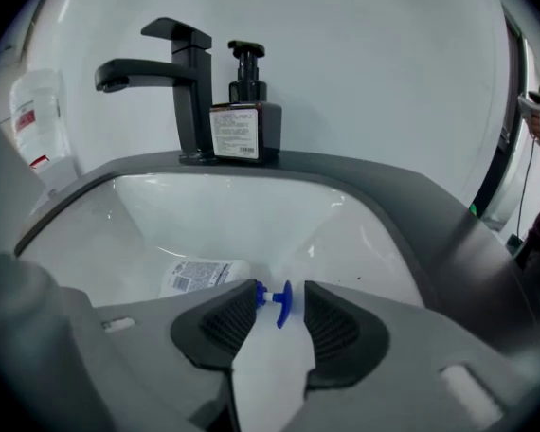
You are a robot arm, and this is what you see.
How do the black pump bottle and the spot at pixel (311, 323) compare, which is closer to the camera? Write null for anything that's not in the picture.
the spot at pixel (311, 323)
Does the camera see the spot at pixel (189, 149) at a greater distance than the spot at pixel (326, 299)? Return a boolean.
true
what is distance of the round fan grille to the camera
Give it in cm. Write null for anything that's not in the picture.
null
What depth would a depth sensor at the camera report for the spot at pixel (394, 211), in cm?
about 9 centimeters
